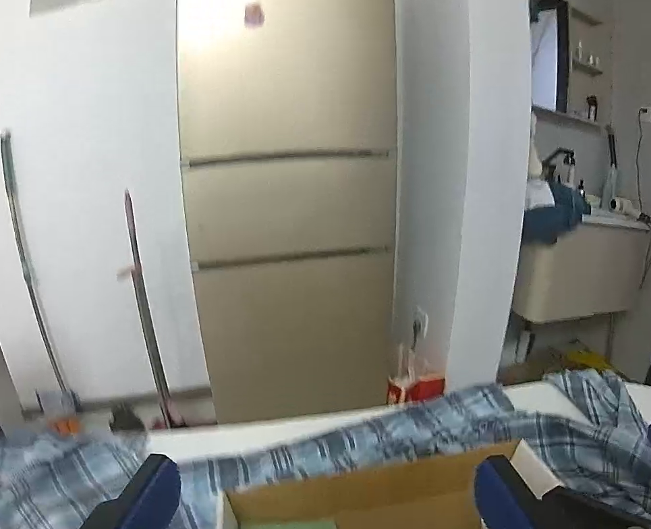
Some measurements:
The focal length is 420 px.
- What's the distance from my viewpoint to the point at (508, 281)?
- Estimated at 130 cm.
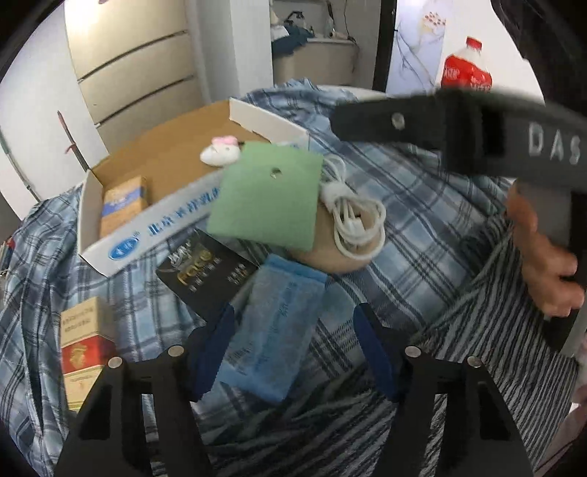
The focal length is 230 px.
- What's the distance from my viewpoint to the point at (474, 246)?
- Estimated at 16 cm.
